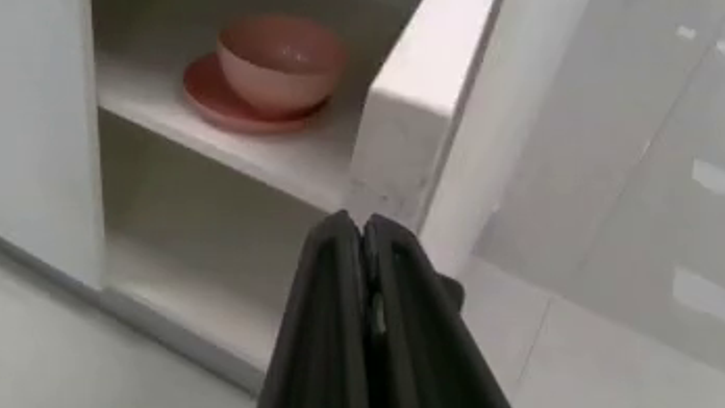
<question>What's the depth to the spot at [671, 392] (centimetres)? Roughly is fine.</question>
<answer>It's about 111 centimetres away.</answer>
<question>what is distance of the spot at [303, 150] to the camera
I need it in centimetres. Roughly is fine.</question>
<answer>Estimated at 73 centimetres.</answer>
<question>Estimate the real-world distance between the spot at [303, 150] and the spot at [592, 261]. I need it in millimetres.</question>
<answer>approx 774 millimetres</answer>
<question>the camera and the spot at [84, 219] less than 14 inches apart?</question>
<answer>No.</answer>
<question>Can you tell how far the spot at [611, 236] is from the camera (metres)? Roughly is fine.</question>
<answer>That's 1.26 metres.</answer>
